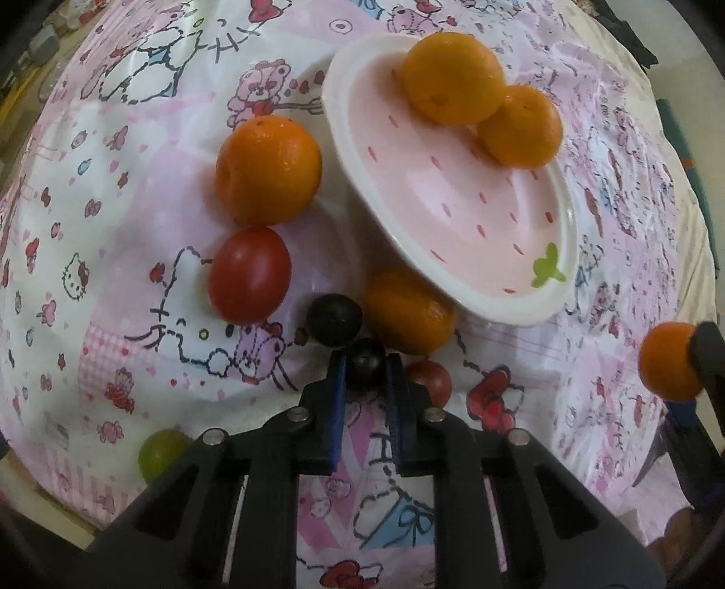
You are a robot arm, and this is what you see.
1. What is the distance between the camera and point (424, 395) in millimeters? A rough figure will do. Don't use digits.
eighty-nine millimetres
2. Is point (191, 231) less than 150 millimetres out from the lens?
yes
3. How far is point (424, 395) located from point (254, 244) in millimeters? A rough figure will do. Don't use digits.
eighty millimetres
4. With point (279, 91) as zero, what's the depth of point (485, 120) in millimeters? A rough figure will do. Don't use digits.
thirty-seven millimetres
5. Of the two, point (559, 415) and point (139, 187), which one is farther back?
point (559, 415)
6. How far does the camera sit from point (254, 244) in millimeters? A rough figure will do. Don't use digits.
ninety-five millimetres
7. Can you measure point (559, 415) to point (191, 231) in millimeters? A rough figure will do. Don't use digits.
two hundred fifty-nine millimetres
8. What distance separates point (139, 187) from point (485, 120) in millimeters? A rough figure will do. Don't use digits.
one hundred ninety-three millimetres
